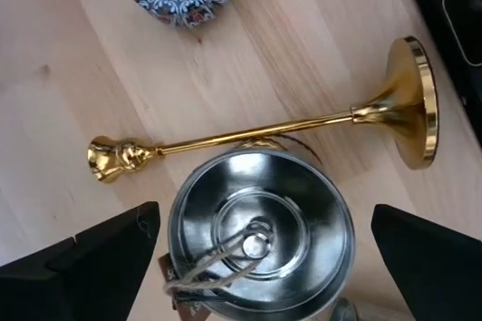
Determine the left-right offset of the open silver tin at (x=256, y=238) from the fingertips. Give it in millimeters. Use signs: + is right. -2
Quick one: is the black frame rail at (x=480, y=34) leftward of the tool tip? No
Going 140 millimetres along the direction the fingers point: short of the black frame rail at (x=480, y=34) still? No
Are my finger tips less than 60 millimetres off from the gold candle stick holder at (x=253, y=134)? No
In the wrist cam, what up/down offset separates the end effector's pointing axis from the open silver tin at (x=256, y=238)? Give it in millimeters. Use signs: + is up. -15
